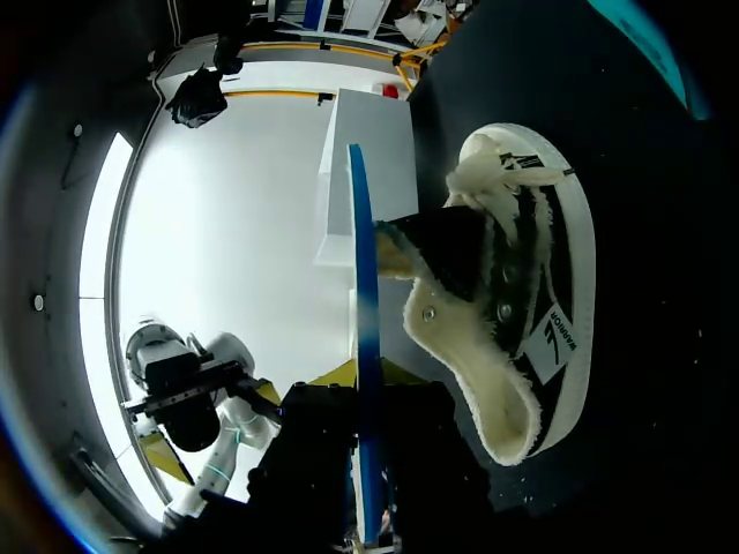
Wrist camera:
Query: What depth would a depth sensor at the camera report for the shoe at (520, 313)?
Result: Roughly 0.10 meters.
Query: From where the camera sits, does the point at (328, 94) lie nearer than the thin blue strip at (364, 324)?
Result: No.
Query: Need depth of the point at (189, 247) from the camera.
Result: The point at (189, 247) sits about 1.25 meters away.
Query: Give me the direct distance from the thin blue strip at (364, 324) to the point at (189, 247).
Result: roughly 1.67 meters
Query: Find the distance between the point at (267, 253) and the camera.
Result: 1.41 meters or so.
Query: How far from the camera would you say the point at (231, 114) is?
Result: It's 1.35 meters away.
